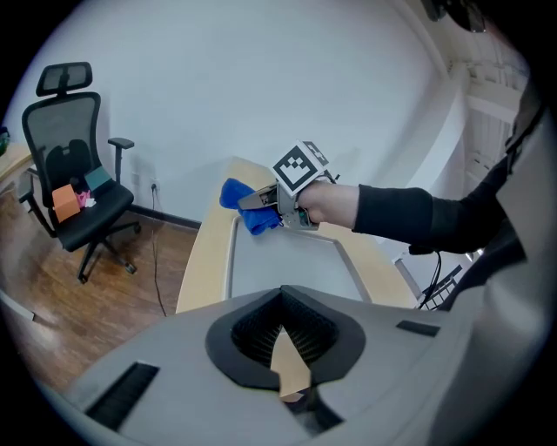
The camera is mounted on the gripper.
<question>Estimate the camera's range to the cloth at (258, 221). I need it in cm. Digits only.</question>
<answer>26.3</answer>
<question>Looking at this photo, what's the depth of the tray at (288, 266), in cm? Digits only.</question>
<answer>29.5</answer>
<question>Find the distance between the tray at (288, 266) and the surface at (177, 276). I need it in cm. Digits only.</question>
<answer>91.1</answer>
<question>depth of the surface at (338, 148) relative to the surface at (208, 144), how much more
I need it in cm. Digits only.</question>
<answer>15.6</answer>
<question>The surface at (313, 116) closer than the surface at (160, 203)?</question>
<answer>yes</answer>
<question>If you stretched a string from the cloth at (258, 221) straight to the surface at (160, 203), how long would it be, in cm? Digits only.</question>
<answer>115.2</answer>
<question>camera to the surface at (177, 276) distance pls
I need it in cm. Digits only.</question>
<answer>74.3</answer>
